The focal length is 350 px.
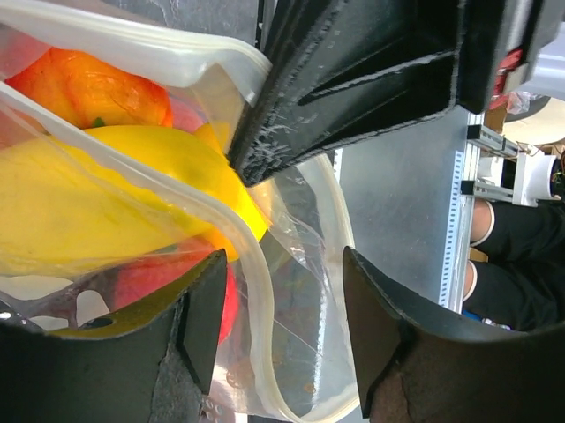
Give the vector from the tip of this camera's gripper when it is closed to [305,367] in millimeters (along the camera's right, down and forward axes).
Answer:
(26, 182, 299)

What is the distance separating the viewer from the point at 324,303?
0.46 m

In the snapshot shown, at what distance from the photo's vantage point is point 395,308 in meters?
0.08

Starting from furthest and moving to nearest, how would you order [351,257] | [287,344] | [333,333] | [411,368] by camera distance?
[333,333], [287,344], [351,257], [411,368]

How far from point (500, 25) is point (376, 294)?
0.259 ft

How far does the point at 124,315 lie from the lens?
3.08 inches

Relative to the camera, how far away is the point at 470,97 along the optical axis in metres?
0.11

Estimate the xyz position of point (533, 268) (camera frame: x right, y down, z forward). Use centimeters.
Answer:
(64.7, 14.6, 90.1)

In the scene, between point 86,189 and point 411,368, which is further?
point 86,189

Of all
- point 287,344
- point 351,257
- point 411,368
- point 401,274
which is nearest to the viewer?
point 411,368

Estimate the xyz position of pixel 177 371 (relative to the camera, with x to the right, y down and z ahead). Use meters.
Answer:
(-0.027, 0.038, 0.083)

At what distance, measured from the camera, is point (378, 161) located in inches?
20.17

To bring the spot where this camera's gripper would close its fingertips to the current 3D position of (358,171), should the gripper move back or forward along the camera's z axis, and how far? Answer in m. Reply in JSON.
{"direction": "forward", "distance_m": 0.335}

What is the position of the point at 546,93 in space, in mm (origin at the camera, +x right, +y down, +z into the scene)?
(236, -109, 312)

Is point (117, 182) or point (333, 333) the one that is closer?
point (117, 182)

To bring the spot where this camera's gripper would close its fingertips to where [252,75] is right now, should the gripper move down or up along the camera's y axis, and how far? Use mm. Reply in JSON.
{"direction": "up", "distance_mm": 62}

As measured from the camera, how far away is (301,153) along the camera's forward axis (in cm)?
12.6

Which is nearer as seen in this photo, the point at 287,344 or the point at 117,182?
the point at 117,182

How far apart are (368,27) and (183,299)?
9.3 cm

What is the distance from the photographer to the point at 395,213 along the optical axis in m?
0.56

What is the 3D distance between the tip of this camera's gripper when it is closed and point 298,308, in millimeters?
298

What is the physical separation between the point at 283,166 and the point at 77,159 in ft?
0.27

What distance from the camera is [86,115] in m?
0.15

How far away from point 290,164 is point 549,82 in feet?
0.97

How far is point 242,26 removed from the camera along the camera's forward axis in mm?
341

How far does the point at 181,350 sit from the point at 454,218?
725 millimetres

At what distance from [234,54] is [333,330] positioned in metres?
0.44
